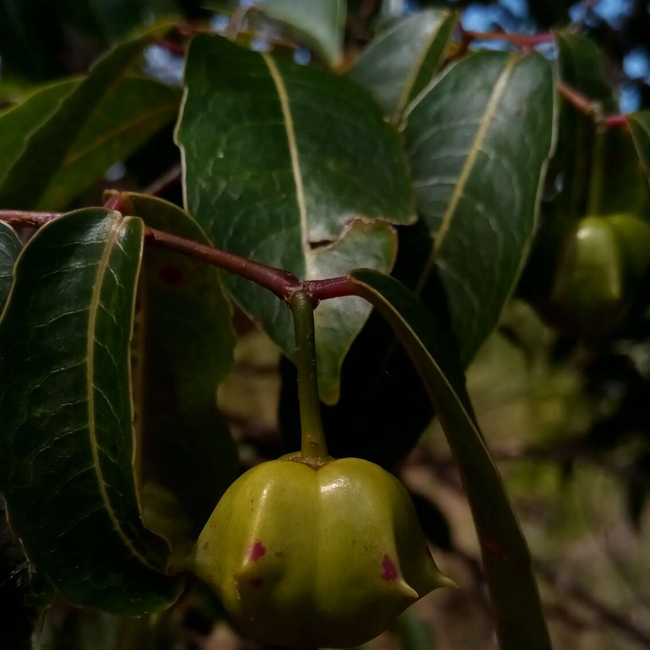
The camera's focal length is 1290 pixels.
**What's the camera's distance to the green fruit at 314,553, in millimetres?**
It's about 144 mm away.

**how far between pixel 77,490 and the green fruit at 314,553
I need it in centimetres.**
~2.9 cm

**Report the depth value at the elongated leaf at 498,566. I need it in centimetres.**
I'd say 15.7 cm.

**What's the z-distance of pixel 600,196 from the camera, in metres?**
Estimated at 0.225 m.

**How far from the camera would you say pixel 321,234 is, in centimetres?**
Somewhere near 17.1 cm.

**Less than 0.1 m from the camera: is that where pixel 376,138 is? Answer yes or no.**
no

